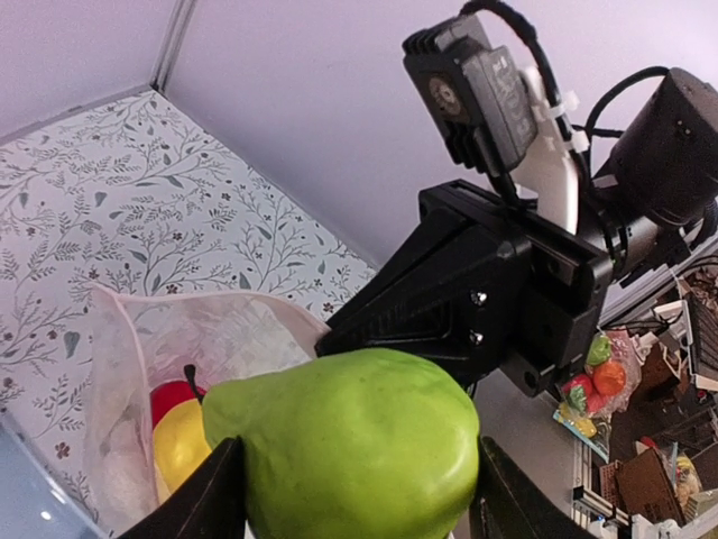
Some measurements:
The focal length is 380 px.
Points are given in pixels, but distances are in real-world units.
**The spot at <641, 478> and the spot at <251, 193>: distance?**
148.3 centimeters

**For my depth test, please say which of the spot at <684, 202> and the spot at <641, 478> is the farther object.**
The spot at <641, 478>

**Which object, the spot at <251, 193> or the spot at <462, 473>, has more distance to the camera?**
The spot at <251, 193>

**How far back from the lens is the spot at <438, 504>?**
6.5 centimeters

**Estimate how far from the lens the spot at <527, 321> is.**
14.8 centimeters

**What's the camera depth reading for the spot at <139, 288>?**
42.9 centimeters

**Measure how far the spot at <438, 504> and the spot at <684, 202> are from each other.**
16.5 centimeters

**What's the as-the-crow-flies distance from the spot at <139, 288> to the spot at <527, 321>?**
44.4 centimeters

